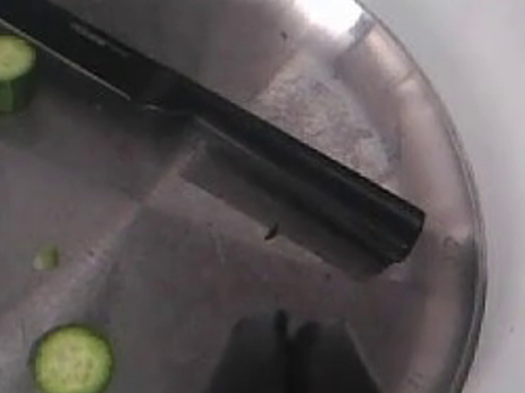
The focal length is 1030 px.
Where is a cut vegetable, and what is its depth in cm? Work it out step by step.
Location: (3, 59)
Endpoints: (1, 36), (1, 112)
Span in pixels = 112 - 36 = 76 px
Actual span: about 2.8 cm
Depth = focal length * actual span / span in pixels = 1030 * 2.8 / 76 = 37.9 cm
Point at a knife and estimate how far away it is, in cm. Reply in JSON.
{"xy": [320, 185], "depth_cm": 39.6}
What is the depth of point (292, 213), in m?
0.402
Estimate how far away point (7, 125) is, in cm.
38.9
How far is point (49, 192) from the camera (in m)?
0.380
